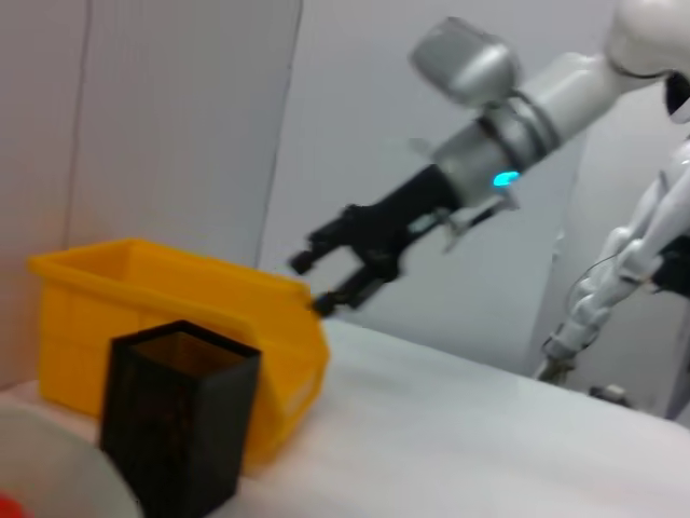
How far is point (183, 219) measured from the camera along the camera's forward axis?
75.5 centimetres

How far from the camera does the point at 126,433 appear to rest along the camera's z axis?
0.418 metres

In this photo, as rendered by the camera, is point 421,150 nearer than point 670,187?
Yes

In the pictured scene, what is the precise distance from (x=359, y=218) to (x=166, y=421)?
0.230 m

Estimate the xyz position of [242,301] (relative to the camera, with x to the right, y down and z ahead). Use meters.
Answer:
(-0.090, 0.037, 0.614)

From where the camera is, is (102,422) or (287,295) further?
(287,295)

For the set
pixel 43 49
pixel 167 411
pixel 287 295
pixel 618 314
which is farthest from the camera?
pixel 618 314

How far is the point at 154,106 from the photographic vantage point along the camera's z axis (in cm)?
64.6

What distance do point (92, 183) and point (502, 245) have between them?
0.530 metres

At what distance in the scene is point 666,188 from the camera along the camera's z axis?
194.6 centimetres

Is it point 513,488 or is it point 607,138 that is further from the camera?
point 607,138

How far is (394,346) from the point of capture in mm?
862

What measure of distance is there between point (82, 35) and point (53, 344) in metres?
0.249

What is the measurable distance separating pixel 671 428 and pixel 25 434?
0.690 meters

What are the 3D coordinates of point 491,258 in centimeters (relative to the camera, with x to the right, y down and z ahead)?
(20.7, -0.4, 88.8)

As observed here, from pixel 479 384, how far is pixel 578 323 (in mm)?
1289

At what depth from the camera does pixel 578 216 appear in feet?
8.308

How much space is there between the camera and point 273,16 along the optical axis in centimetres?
83.2

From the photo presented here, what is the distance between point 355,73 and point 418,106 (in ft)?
0.323

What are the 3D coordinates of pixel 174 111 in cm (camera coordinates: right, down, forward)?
(-16.9, -15.5, 68.1)

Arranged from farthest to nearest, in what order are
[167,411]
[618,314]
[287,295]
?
[618,314]
[287,295]
[167,411]

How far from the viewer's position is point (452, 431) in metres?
0.649

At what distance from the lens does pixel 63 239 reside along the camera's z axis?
571 mm
